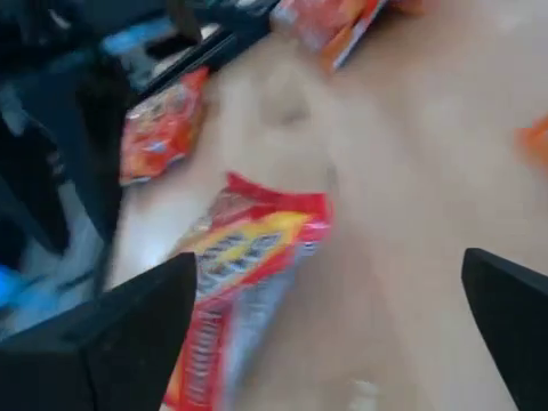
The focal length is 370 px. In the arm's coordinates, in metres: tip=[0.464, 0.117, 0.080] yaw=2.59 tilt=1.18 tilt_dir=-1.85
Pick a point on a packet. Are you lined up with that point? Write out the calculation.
Packet: pixel (243, 268)
Where the gripper would land if lowered straight down: (422, 358)
Offset right in the picture ≈ -0.061 m
Offset up in the picture ≈ 0.039 m
Picture right, in the arm's axes = (cos(yaw), sin(yaw)) = (cos(2.59), sin(2.59)) = (-0.852, 0.524)
Picture up, in the arm's axes = (-sin(yaw), cos(yaw)) = (-0.524, -0.852)
Move = offset right × picture right + offset up × picture up = -0.061 × (-0.852, 0.524) + 0.039 × (-0.524, -0.852) = (0.032, -0.065) m
Target = tip + move = (0.464, 0.117) + (0.032, -0.065) = (0.496, 0.052) m
Distance to move = √(0.032² + (-0.065)²) = 0.072 m
Lined up (within 0.02 m)? 0.072 ≥ 0.02, so no
